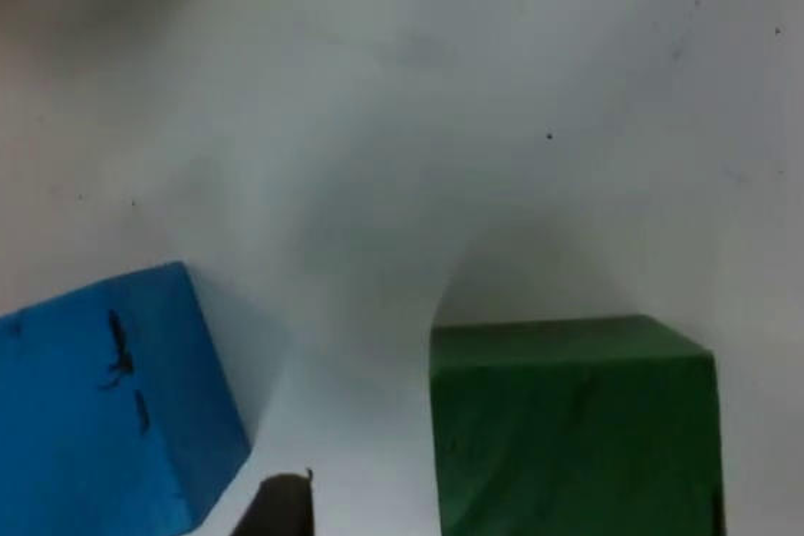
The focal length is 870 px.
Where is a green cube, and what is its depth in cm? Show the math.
Location: (573, 469)
Opposite edges: (438, 480), (720, 465)
Apparent size = sqrt((720 - 438)**2 + (480 - 465)**2) = 282 px
Actual size ~ 4.9 cm
Depth = focal length * actual size / apparent size = 870 * 4.9 / 282 = 15.1 cm
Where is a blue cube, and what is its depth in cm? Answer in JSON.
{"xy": [65, 426], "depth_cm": 16.6}
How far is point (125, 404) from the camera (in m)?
0.165
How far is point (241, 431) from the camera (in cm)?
21.3
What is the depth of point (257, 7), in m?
0.205
